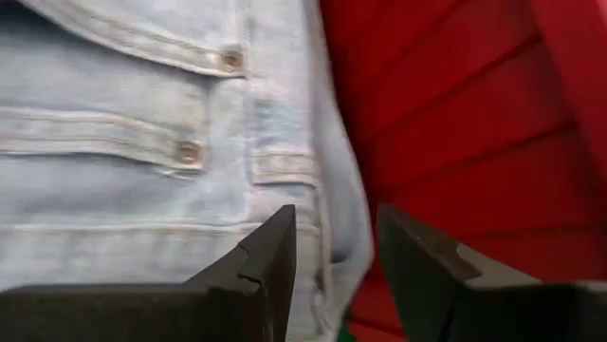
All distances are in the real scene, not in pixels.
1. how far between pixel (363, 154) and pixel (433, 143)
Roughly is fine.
~5 cm.
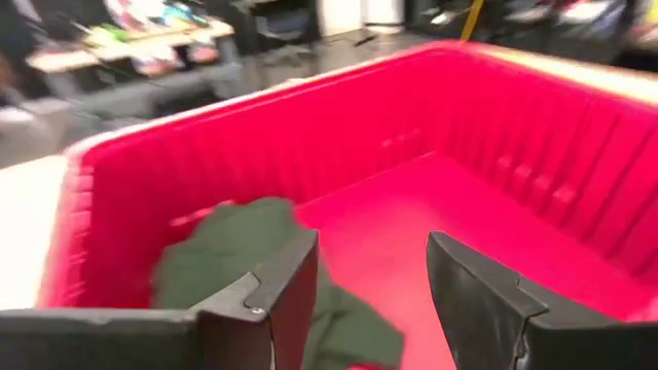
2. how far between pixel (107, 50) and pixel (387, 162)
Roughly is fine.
~250 cm.
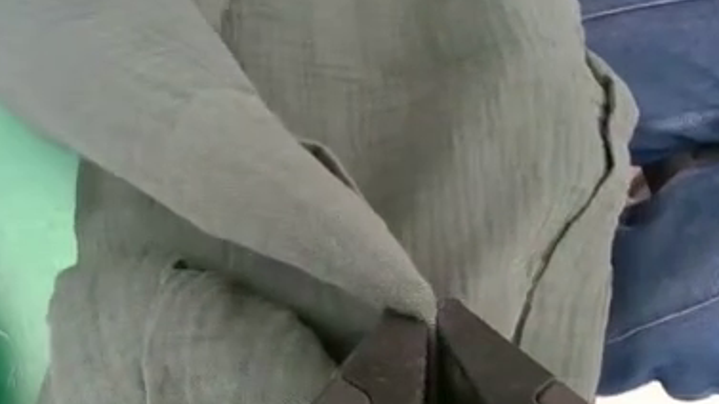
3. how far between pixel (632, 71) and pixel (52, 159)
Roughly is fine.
~43 cm.
